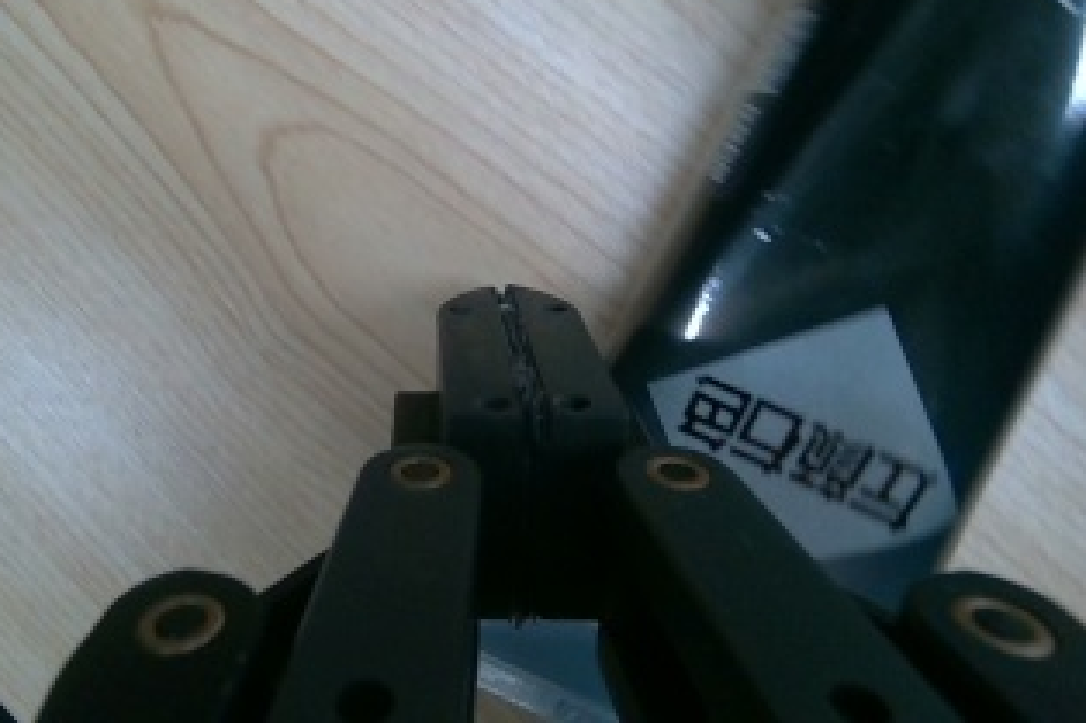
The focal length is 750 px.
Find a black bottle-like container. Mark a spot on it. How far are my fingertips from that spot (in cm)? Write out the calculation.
Where the fingertips would meet: pixel (497, 351), depth ≈ 11.2 cm
Black bottle-like container: pixel (835, 347), depth ≈ 8.7 cm
Forward = object depth - fingertip depth = 8.7 - 11.2 = -2.5 cm
Right of the fingertips ≈ 3.7 cm
Down from the fingertips ≈ -0.2 cm
Distance = √(forward² + right² + down²) = √((-2.5)² + 3.7² + (-0.2)²) = 4.5 cm
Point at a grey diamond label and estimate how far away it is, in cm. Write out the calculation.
Pixel: (804, 409)
Edge pixels: (769, 343), (840, 556)
Size in the image = √((840 - 769)² + (556 - 343)²) = 225 px
Actual size ≈ 2.7 cm
Distance = focal length × actual size / size in the image = 750 × 2.7 / 225 = 9.0 cm
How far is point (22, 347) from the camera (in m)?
0.124
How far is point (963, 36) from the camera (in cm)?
8.1
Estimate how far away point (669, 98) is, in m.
0.115
